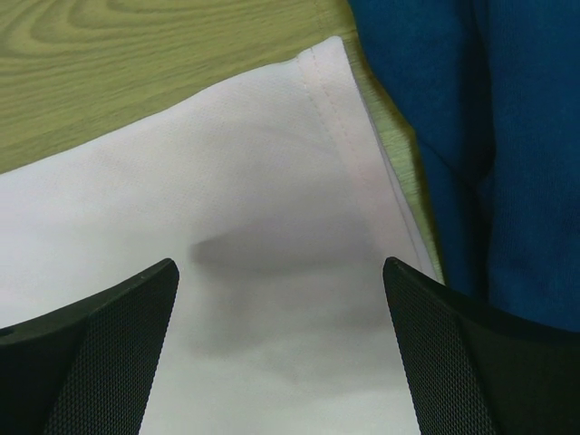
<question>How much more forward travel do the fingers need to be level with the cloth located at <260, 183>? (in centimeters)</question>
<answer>roughly 3.6 cm</answer>
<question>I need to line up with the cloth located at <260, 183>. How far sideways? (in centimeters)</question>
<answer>0.8 cm left</answer>
